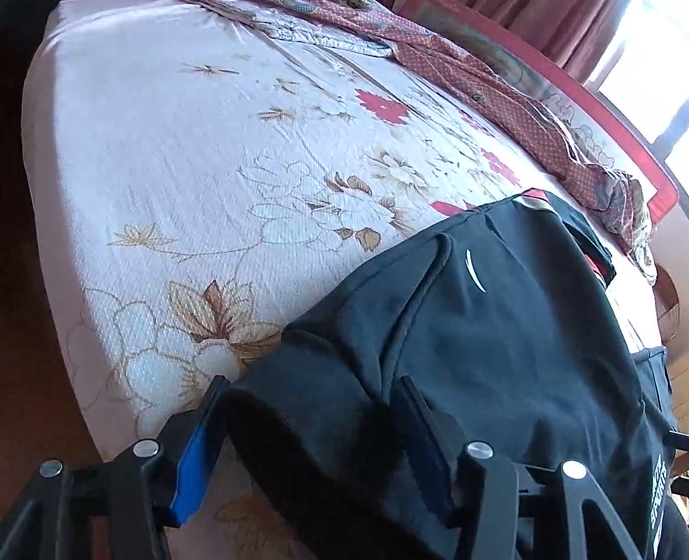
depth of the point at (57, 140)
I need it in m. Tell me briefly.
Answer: Roughly 0.165 m from the viewpoint.
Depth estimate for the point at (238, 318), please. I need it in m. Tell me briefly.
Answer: Roughly 0.148 m from the viewpoint.
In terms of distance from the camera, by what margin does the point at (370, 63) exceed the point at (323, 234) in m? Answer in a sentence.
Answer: The point at (370, 63) is 0.458 m farther back.
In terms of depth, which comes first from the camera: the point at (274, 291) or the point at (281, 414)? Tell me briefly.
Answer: Closer: the point at (281, 414)
